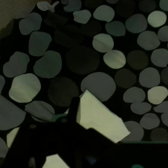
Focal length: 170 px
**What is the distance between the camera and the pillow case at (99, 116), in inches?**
17.3 in.

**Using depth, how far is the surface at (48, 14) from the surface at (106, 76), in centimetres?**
About 24.8 cm.

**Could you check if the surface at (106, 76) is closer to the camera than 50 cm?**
yes

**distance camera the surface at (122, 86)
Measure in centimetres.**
It's about 42.2 cm away.

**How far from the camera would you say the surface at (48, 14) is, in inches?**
It's roughly 19.4 in from the lens.

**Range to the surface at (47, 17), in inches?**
Somewhere near 19.1 in.

